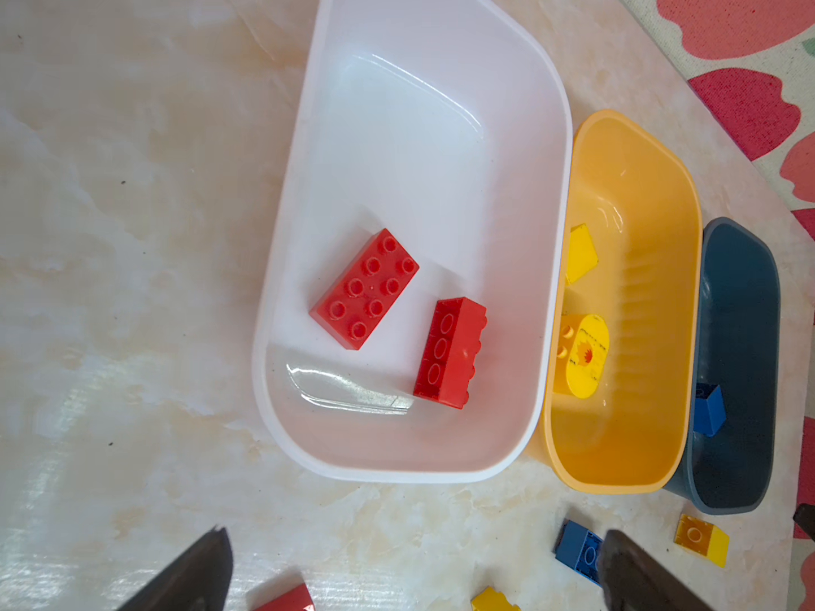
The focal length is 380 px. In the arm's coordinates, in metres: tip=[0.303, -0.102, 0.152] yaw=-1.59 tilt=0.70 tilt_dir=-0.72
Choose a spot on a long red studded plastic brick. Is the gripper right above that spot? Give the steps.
Long red studded plastic brick: at (352, 309)
Spot straight below the gripper: (324, 468)
Gap right in the picture ≈ 0.028 m
Gap up in the picture ≈ 0.069 m
Picture right, in the arm's axes = (cos(yaw), sin(yaw)) = (cos(-1.59), sin(-1.59)) = (-0.019, -1.000)
Picture up, in the arm's axes = (-sin(yaw), cos(yaw)) = (1.000, -0.019)
Move = gap right * picture right + gap up * picture up = 0.028 * (-0.019, -1.000) + 0.069 * (1.000, -0.019) = (0.068, -0.029) m
Goal = tip + move = (0.303, -0.102) + (0.068, -0.029) = (0.371, -0.131) m
Distance to move = sqrt(0.068^2 + (-0.029)^2) = 0.074 m
Lined up (within 0.02 m)? 0.074 >= 0.02, so no
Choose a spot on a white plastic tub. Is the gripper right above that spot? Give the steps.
White plastic tub: at (431, 149)
Spot straight below the gripper: (324, 468)
Gap right in the picture ≈ 0.090 m
Gap up in the picture ≈ 0.177 m
Picture right, in the arm's axes = (cos(yaw), sin(yaw)) = (cos(-1.59), sin(-1.59)) = (-0.019, -1.000)
Picture up, in the arm's axes = (-sin(yaw), cos(yaw)) = (1.000, -0.019)
Move = gap right * picture right + gap up * picture up = 0.090 * (-0.019, -1.000) + 0.177 * (1.000, -0.019) = (0.175, -0.093) m
Goal = tip + move = (0.303, -0.102) + (0.175, -0.093) = (0.478, -0.195) m
Distance to move = sqrt(0.175^2 + (-0.093)^2) = 0.198 m
Lined up (within 0.02 m)? 0.198 >= 0.02, so no
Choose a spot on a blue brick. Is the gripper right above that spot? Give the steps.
Blue brick: at (578, 546)
Spot straight below the gripper: (324, 468)
Gap right in the picture ≈ 0.222 m
Gap up in the picture ≈ -0.102 m
Picture right, in the arm's axes = (cos(yaw), sin(yaw)) = (cos(-1.59), sin(-1.59)) = (-0.019, -1.000)
Picture up, in the arm's axes = (-sin(yaw), cos(yaw)) = (1.000, -0.019)
Move = gap right * picture right + gap up * picture up = 0.222 * (-0.019, -1.000) + (-0.102) * (1.000, -0.019) = (-0.106, -0.220) m
Goal = tip + move = (0.303, -0.102) + (-0.106, -0.220) = (0.197, -0.322) m
Distance to move = sqrt((-0.106)^2 + (-0.220)^2) = 0.244 m
Lined up (within 0.02 m)? 0.244 >= 0.02, so no
